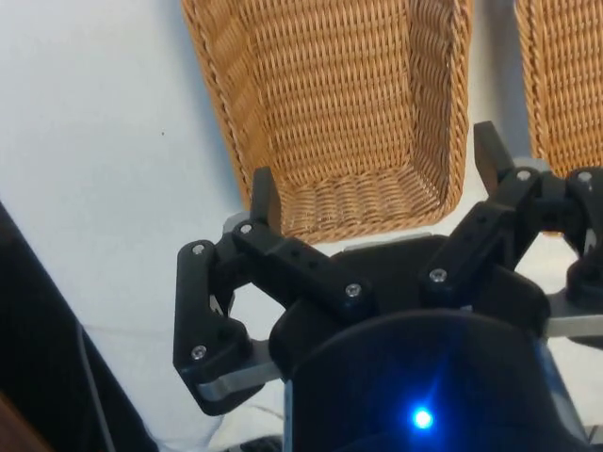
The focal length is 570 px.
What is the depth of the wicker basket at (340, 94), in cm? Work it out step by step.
Actual span: about 20.1 cm
Edges: (219, 121), (466, 121)
Span in pixels = 466 - 219 = 247 px
Distance = focal length * actual span / span in pixels = 570 * 20.1 / 247 = 46.4 cm
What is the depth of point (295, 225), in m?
0.554
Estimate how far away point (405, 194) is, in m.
0.553
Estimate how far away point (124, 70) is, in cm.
48.9
